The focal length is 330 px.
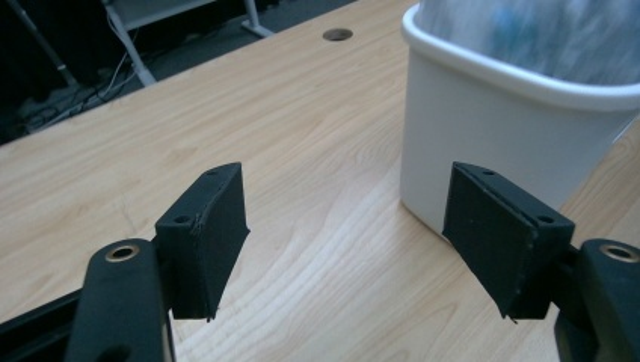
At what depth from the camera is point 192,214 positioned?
0.241 feet

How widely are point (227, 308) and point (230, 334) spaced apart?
1.9 cm

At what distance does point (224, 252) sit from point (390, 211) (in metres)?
0.217

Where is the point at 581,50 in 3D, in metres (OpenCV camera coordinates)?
(0.110, -0.055, 0.137)

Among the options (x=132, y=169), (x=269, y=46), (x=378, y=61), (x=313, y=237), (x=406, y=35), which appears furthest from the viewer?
(x=269, y=46)

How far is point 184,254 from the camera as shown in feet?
0.232

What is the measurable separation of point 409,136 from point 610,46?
0.373ft

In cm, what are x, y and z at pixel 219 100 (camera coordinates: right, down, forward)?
(-13.1, -10.6, 42.7)

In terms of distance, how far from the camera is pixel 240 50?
1.714 feet

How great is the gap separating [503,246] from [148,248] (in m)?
0.080

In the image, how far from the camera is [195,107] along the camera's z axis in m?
0.421

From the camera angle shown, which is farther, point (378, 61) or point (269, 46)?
point (269, 46)

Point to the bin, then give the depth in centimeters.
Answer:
[520, 127], 15.7 centimeters

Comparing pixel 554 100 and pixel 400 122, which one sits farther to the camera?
pixel 400 122

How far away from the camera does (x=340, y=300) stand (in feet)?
0.771

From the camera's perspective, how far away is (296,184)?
315mm

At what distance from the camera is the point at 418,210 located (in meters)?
0.268

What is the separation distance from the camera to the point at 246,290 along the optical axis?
0.246 m
